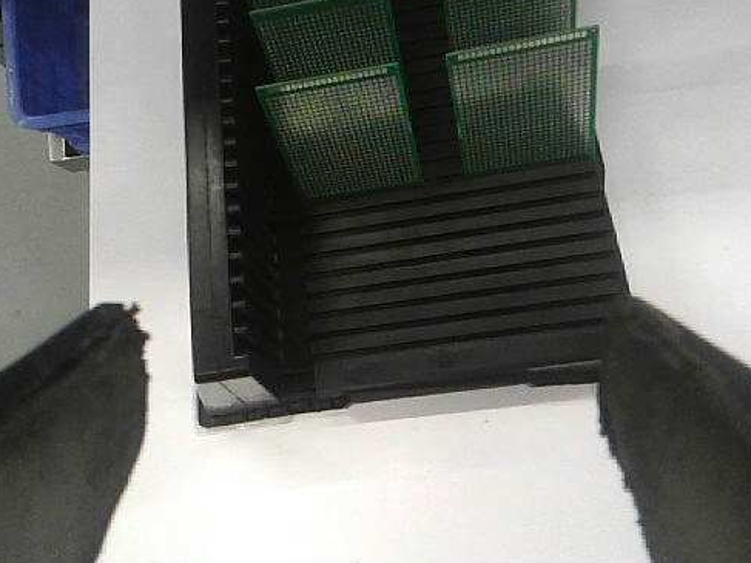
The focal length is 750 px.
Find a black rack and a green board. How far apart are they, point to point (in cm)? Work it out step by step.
Black rack: pixel (457, 281), depth ~ 34.0 cm
Green board: pixel (521, 94), depth ~ 31.6 cm
Offset across the image ~ 8.5 cm
Depth offset = 34.0 - 31.6 = 2.4 cm
Distance = sqrt(offset across the image**2 + depth offset**2) = sqrt(8.5**2 + 2.4**2) = 8.8 cm
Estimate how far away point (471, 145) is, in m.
0.339
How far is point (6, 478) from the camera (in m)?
0.076
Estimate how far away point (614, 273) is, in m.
0.332
